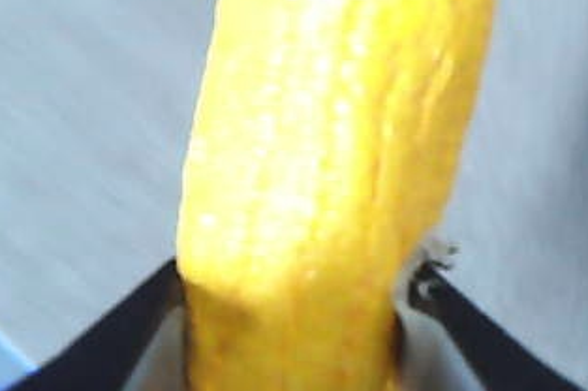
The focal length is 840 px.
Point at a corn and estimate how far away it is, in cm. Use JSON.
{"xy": [337, 83], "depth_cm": 10.4}
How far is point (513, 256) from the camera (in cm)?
26.8
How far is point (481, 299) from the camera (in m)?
0.269
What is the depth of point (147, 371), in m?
0.097
